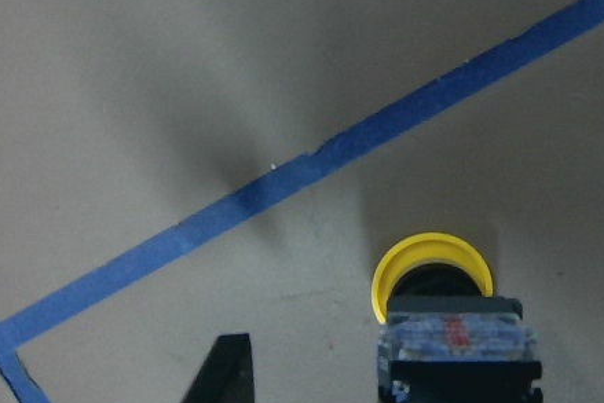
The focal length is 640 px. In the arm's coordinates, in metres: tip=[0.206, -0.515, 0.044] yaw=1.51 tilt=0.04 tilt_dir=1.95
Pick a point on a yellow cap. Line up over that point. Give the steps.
Yellow cap: at (424, 249)
Going straight down, the gripper lands at: (442, 344)
Error right in the image ≈ -0.002 m
Error up in the image ≈ 0.011 m
Image right, in the arm's axes = (cos(yaw), sin(yaw)) = (cos(1.51), sin(1.51)) = (0.061, 0.998)
Image up, in the arm's axes = (-sin(yaw), cos(yaw)) = (-0.998, 0.061)
Move = error right · image right + error up · image up = -0.002 · (0.061, 0.998) + 0.011 · (-0.998, 0.061) = (-0.011, -0.001) m
Target = tip + move = (0.206, -0.515) + (-0.011, -0.001) = (0.195, -0.516) m
Distance to move = √((-0.011)² + (-0.001)²) = 0.011 m
Lined up before the move (within 0.02 m)? 0.011 < 0.02, so yes
